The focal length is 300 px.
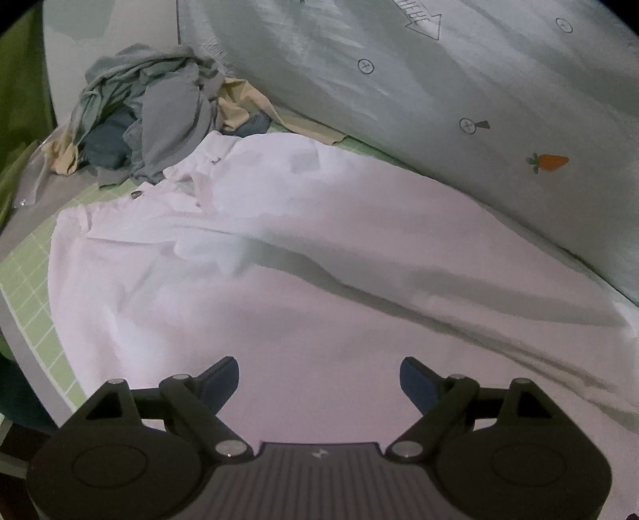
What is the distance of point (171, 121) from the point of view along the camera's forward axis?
0.37 metres

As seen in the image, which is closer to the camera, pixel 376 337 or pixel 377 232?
pixel 376 337

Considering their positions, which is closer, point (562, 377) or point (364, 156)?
point (562, 377)

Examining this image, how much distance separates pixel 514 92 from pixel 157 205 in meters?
0.53

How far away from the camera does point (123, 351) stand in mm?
223

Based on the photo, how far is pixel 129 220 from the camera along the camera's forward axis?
1.073 ft

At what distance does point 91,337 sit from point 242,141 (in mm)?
414

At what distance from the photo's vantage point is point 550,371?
272mm

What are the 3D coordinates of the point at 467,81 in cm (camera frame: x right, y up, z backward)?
(21.8, 30.6, -32.0)

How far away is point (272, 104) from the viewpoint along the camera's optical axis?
1.858 feet

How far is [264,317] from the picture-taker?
10.71 inches

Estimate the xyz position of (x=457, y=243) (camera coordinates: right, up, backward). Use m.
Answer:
(0.193, 0.064, -0.384)

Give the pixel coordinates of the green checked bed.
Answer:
(28, 272)

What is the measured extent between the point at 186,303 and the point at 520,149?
1.666ft

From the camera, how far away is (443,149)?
1.421 ft

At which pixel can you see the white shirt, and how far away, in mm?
(280,260), 318 mm

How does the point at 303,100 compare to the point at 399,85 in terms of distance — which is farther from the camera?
the point at 303,100

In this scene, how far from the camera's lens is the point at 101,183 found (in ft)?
1.20

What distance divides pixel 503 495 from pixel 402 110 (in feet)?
1.70
